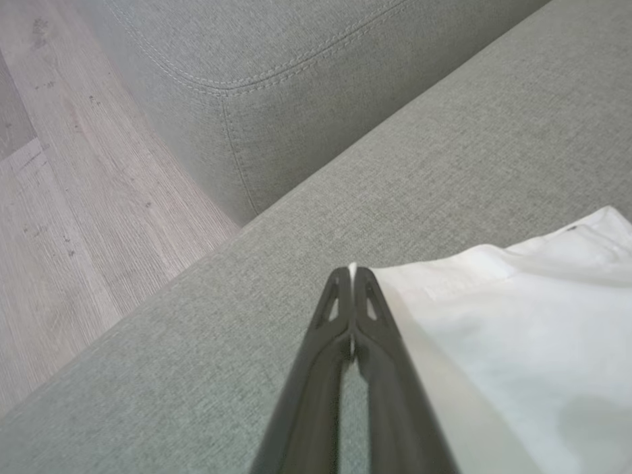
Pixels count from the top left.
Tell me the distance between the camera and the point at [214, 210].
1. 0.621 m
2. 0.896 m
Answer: 1.
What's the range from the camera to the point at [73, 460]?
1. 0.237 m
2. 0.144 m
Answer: 2.
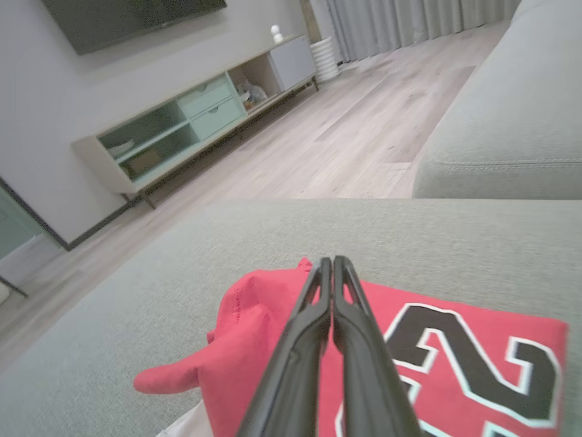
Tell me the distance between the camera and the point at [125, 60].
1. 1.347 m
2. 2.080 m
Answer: 2.
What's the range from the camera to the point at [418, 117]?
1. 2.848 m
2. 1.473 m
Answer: 2.
